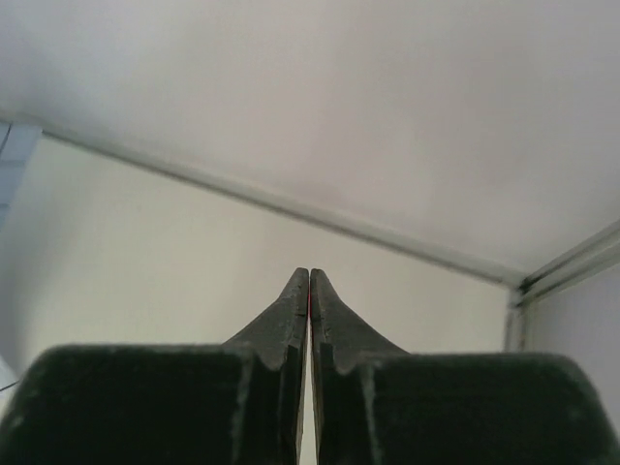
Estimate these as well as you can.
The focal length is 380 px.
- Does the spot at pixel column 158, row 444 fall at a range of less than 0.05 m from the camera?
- Yes.
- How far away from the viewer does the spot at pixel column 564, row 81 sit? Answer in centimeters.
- It's roughly 31.7 cm from the lens.
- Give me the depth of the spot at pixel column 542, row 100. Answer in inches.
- The depth is 13.2 in.
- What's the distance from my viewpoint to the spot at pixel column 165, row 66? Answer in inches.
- 17.8 in from the camera.
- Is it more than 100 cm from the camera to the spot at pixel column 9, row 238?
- No.
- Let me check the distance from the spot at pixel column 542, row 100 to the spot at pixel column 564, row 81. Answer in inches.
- Approximately 0.9 in.
